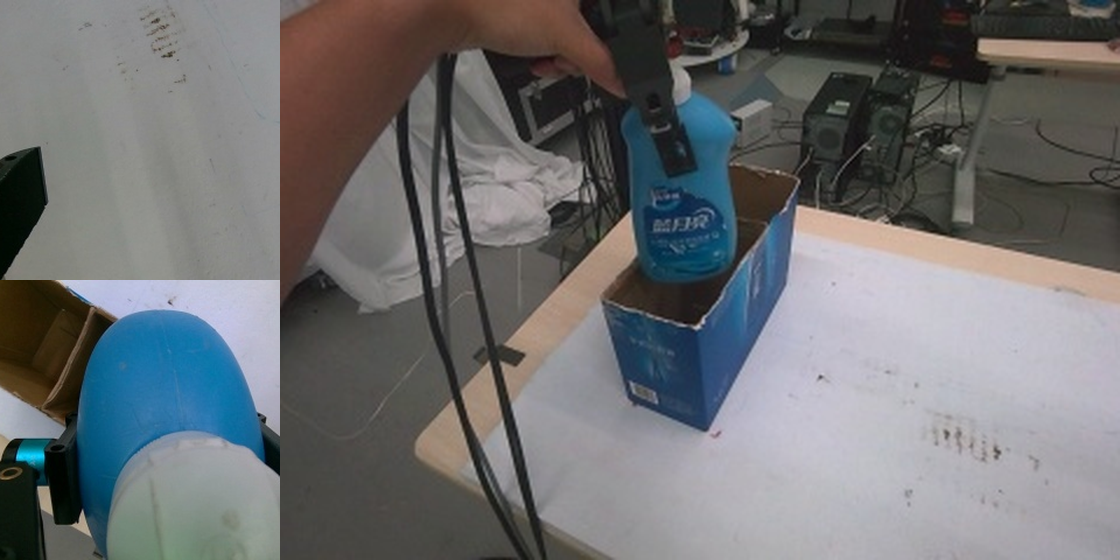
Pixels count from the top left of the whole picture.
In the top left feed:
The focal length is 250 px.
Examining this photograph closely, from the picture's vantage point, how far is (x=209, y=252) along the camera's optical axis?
0.808 ft

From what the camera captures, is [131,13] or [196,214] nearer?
[196,214]

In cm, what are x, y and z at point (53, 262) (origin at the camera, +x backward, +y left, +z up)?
(-25.4, 8.8, -12.4)

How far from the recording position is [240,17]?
11.38 inches

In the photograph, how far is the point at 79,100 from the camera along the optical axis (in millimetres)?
283

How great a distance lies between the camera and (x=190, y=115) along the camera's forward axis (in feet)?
0.89

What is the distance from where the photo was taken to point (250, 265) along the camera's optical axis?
9.52 inches

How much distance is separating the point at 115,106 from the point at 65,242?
150mm

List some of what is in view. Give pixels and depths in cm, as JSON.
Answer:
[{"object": "white table cover", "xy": [136, 117], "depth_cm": 27.5}]

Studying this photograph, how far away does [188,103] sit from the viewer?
0.27m

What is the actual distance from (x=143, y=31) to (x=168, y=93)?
0.08 metres

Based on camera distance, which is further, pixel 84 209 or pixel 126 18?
pixel 126 18

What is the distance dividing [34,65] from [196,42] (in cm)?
18.9

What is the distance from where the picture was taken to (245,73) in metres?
0.28

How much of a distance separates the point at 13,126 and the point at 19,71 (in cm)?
6.6

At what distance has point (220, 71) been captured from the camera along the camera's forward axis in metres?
0.28

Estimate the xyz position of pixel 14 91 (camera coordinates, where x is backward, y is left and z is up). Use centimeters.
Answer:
(-29.0, 14.5, 5.6)

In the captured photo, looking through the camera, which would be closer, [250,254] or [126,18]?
[250,254]
